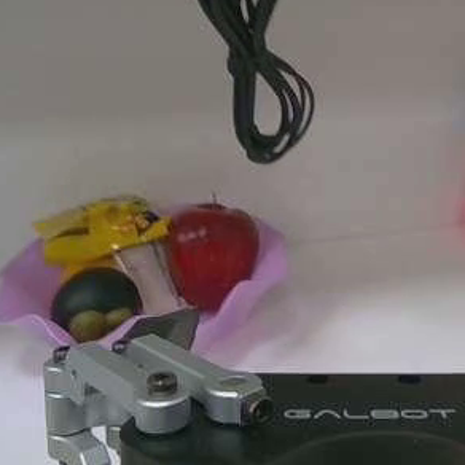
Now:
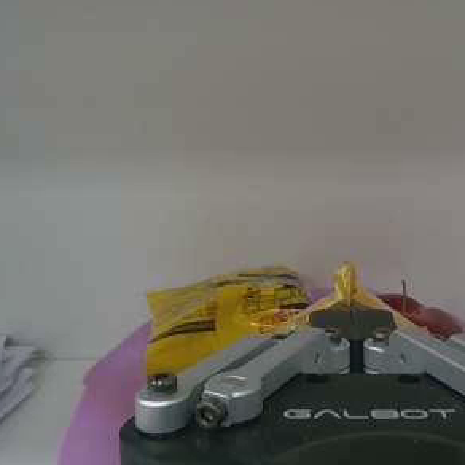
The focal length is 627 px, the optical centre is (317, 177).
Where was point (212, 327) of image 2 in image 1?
[87, 231]
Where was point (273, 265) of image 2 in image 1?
[125, 192]
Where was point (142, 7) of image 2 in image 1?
[9, 10]
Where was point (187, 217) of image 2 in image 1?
[57, 164]
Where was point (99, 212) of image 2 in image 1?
out of view
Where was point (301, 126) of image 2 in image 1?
[138, 92]
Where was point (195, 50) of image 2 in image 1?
[53, 41]
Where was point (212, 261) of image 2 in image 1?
[80, 195]
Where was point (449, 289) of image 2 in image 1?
[253, 199]
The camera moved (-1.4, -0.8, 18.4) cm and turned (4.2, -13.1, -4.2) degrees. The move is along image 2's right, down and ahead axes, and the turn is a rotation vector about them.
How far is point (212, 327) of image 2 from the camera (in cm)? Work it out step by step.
Same point in image 1: (87, 231)
Lens distortion: small
With the camera's turn undone = (87, 231) rotated by (-4.2, 13.1, 4.2) degrees = (234, 262)
Disparity in y = 262 - 327 = -65 px
Pixels from centre = 262 - 177 = 85 px
Depth = (focal length * move down - pixels from centre * move ahead) / disparity = (627 * (-0.8) - 85 * 18.4) / (-65) = (-501.6 - 1564) / (-65) = -2065.6 / (-65) = 31.8 cm
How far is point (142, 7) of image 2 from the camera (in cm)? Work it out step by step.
Same point in image 1: (9, 10)
Lens distortion: small
With the camera's turn undone = (9, 10) rotated by (-4.2, 13.1, 4.2) degrees = (185, 54)
Disparity in y = 54 - 7 = 47 px
Pixels from centre = 54 - 177 = -123 px
Depth = (focal length * move down - pixels from centre * move ahead) / disparity = (627 * (-0.8) - (-123) * 18.4) / 47 = (-501.6 - (-2263.2)) / 47 = 1761.6 / 47 = 37.5 cm
